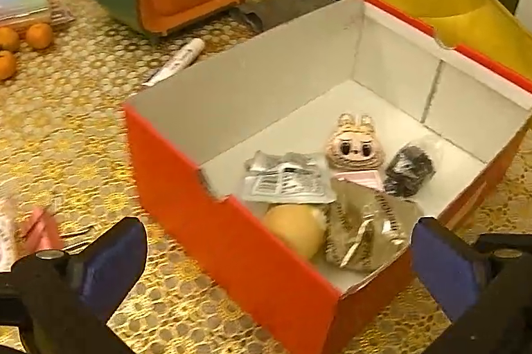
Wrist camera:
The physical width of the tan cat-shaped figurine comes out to 5 cm.
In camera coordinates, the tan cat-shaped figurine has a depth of 46 cm.
